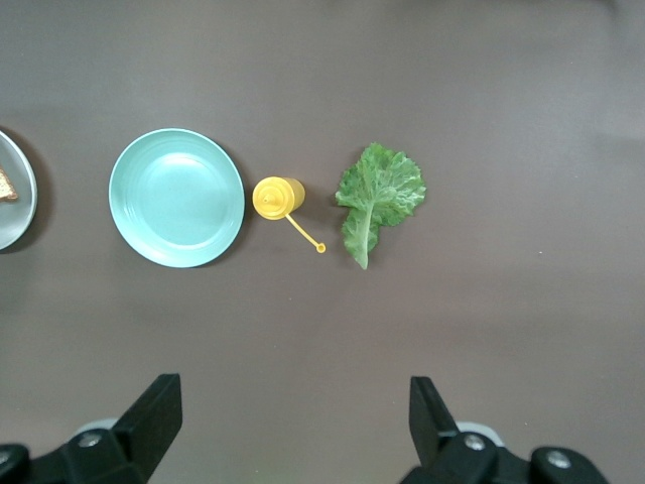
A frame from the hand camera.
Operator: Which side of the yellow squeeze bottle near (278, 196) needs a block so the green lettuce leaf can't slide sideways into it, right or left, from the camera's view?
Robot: right
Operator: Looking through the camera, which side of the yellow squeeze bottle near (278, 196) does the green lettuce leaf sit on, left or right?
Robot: right
